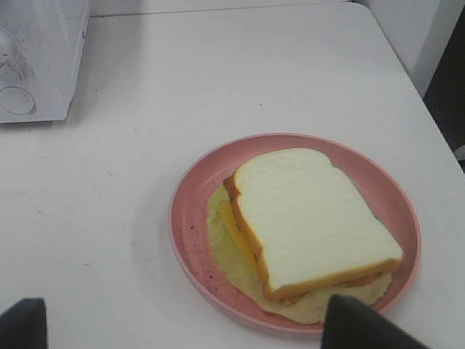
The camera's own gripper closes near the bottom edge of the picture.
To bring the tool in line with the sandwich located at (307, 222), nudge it right.
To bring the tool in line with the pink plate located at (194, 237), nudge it right.
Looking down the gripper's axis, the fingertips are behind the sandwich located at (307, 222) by 24.2 centimeters.
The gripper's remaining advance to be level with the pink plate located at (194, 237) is 28.7 centimeters.
